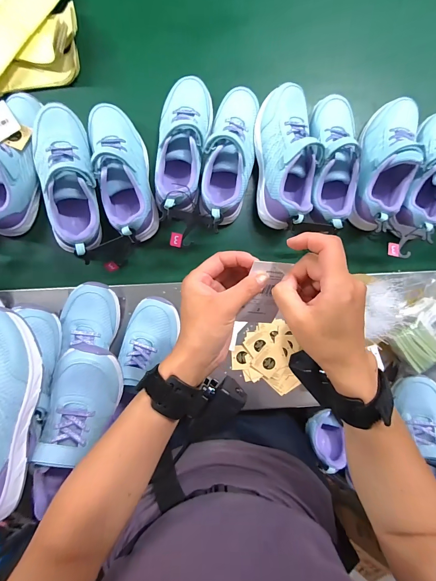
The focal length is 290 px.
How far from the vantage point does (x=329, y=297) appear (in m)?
0.229

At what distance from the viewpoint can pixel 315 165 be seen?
0.483 metres

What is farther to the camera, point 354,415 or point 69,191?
point 69,191

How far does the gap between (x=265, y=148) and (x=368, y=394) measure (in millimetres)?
424

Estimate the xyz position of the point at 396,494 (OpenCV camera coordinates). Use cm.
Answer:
(16.1, 18.5, 26.1)

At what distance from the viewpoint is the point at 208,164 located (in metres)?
0.485

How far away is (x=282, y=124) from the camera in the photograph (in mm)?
485

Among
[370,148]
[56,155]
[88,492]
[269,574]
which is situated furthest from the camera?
[370,148]

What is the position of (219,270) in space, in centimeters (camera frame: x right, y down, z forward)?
(0.2, -2.0, 28.1)

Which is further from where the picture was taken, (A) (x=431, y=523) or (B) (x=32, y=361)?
(B) (x=32, y=361)

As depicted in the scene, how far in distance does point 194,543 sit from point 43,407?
0.254m

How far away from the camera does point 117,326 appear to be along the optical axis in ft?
1.649

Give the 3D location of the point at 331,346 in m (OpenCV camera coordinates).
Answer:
(0.095, 0.047, 0.241)

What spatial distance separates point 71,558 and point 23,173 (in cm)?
52.7

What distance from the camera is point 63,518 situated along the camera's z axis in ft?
0.791

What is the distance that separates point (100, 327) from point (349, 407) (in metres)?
0.365

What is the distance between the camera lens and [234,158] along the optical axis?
49.4 centimetres

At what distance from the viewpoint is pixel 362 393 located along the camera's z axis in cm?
24.8

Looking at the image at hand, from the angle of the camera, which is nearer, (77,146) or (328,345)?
(328,345)

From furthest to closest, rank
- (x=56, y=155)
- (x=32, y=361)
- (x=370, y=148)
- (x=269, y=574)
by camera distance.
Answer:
1. (x=370, y=148)
2. (x=56, y=155)
3. (x=32, y=361)
4. (x=269, y=574)

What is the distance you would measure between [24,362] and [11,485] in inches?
5.35

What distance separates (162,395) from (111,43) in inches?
25.41

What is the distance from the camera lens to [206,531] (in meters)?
0.261
